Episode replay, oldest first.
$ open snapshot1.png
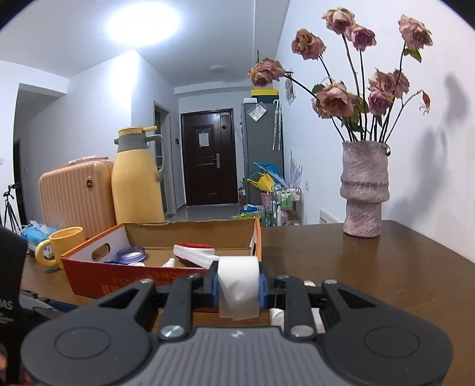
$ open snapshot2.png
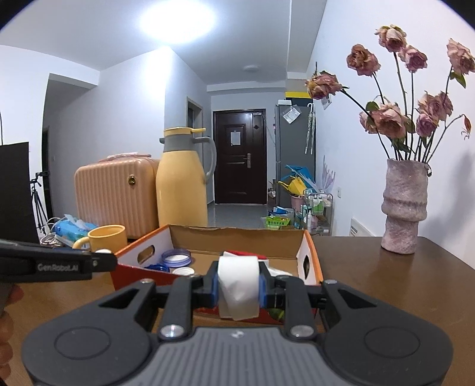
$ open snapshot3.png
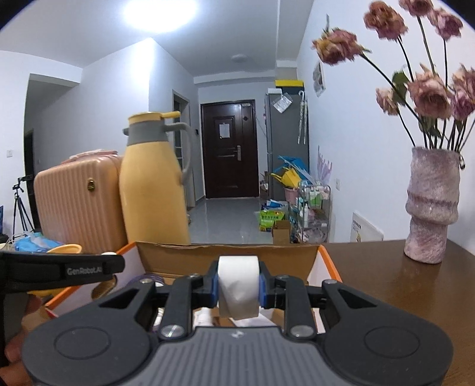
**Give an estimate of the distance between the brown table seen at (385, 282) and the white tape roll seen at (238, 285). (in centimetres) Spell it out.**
Thirty-five centimetres

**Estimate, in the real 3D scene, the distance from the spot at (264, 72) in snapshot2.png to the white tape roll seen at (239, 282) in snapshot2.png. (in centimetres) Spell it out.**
Four hundred fifty centimetres

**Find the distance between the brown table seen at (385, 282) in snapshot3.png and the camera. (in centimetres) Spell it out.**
Thirty-two centimetres

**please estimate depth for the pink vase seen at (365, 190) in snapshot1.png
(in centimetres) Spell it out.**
Forty-seven centimetres

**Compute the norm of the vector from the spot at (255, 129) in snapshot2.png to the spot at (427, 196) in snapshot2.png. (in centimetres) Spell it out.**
Four hundred fifty-five centimetres

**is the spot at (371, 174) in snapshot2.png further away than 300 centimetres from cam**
Nope

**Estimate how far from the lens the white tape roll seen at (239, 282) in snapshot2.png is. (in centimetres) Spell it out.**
Eleven centimetres

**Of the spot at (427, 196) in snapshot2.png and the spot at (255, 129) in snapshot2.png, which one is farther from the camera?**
The spot at (255, 129) in snapshot2.png

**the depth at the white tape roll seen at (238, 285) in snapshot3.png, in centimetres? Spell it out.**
Eleven centimetres

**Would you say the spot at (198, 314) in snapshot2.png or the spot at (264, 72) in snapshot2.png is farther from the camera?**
The spot at (264, 72) in snapshot2.png

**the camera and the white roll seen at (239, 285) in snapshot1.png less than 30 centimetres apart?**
Yep

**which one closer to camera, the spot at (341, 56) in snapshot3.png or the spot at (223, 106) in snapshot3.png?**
The spot at (341, 56) in snapshot3.png

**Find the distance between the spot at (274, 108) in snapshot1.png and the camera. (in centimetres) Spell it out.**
Two hundred eighty-five centimetres

